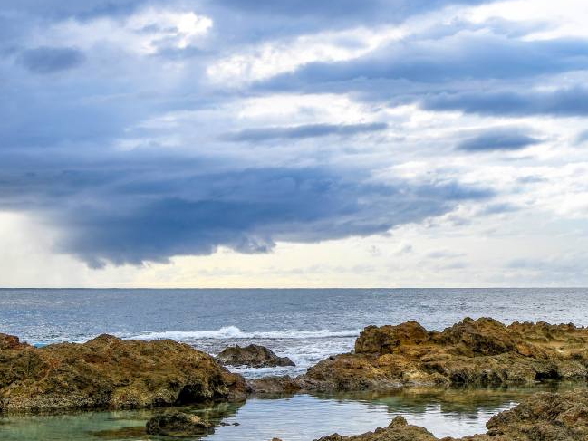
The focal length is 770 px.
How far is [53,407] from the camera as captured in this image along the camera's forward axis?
26.7 meters

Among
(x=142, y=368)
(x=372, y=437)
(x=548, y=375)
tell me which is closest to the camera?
(x=372, y=437)

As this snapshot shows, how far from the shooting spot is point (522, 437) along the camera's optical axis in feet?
53.4

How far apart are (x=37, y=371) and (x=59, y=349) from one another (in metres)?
2.61

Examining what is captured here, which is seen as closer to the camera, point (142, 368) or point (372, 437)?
point (372, 437)

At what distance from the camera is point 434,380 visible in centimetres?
3380

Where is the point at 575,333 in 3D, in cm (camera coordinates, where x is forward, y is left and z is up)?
(4362, -1587, -639)

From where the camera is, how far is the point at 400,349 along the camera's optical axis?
39006mm

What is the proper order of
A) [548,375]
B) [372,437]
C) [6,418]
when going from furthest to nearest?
[548,375] > [6,418] > [372,437]

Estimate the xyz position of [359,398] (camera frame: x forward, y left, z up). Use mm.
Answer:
(29789, -2524, -6925)

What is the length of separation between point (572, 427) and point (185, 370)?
17.4m

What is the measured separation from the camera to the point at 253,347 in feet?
145

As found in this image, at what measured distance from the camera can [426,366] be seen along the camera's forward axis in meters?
35.4

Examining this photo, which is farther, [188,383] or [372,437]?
[188,383]

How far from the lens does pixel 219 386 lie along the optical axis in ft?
99.4

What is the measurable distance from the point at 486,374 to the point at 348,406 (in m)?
9.56

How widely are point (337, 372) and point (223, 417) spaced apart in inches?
349

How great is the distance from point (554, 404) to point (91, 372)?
17.1 m

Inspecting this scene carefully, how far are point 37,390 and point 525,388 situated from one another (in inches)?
785

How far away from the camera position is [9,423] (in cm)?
2424

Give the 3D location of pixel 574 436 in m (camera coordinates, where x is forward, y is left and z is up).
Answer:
(15.23, -5.52, -4.25)

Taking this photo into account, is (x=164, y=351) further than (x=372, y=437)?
Yes

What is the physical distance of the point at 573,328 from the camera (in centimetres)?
4500
